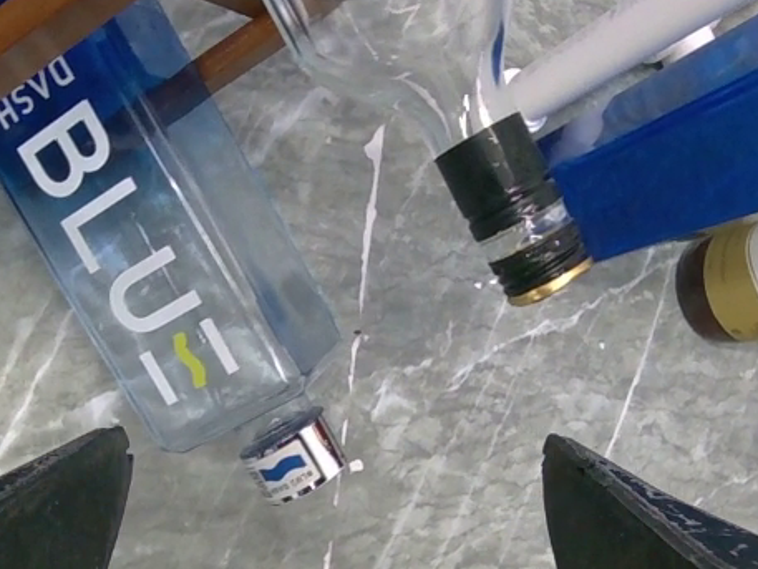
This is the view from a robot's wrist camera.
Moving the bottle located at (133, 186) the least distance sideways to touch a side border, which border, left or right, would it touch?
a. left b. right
a. left
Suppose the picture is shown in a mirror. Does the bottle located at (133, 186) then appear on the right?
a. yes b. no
a. yes
